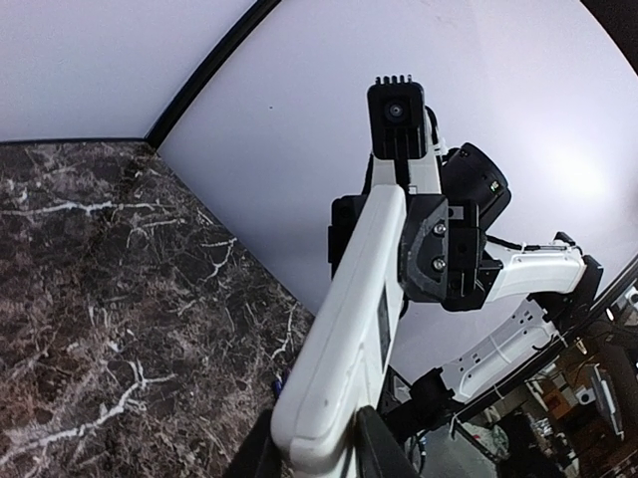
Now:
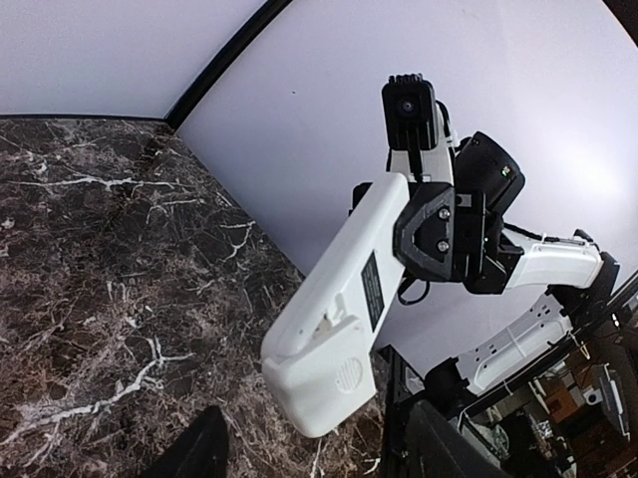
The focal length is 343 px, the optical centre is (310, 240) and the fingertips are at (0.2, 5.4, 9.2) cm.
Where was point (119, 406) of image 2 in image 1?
[103, 429]
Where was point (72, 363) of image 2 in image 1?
[57, 389]
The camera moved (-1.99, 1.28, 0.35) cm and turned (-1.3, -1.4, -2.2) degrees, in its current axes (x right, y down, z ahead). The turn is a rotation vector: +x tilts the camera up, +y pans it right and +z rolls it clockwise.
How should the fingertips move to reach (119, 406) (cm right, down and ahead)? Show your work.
Match in image 1: (103, 429)
Lens distortion: too large to triangulate
Estimated depth ≈ 23.5 cm
Right of the camera ≈ -16.2 cm
Down from the camera ≈ 14.1 cm
Offset = (right, down, depth) - fingertips = (-16.2, 14.1, 23.5) - (0.2, 5.4, 9.2) = (-16.4, 8.7, 14.3) cm
Between the fingers? no
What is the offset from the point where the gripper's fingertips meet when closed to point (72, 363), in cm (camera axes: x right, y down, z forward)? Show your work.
Match in image 1: (57, 389)
Lens distortion: too large to triangulate
Estimated depth ≈ 22.6 cm
Right of the camera ≈ -20.0 cm
Down from the camera ≈ 10.3 cm
Offset = (right, down, depth) - fingertips = (-20.0, 10.3, 22.6) - (0.2, 5.4, 9.2) = (-20.2, 4.9, 13.4) cm
Between the fingers? no
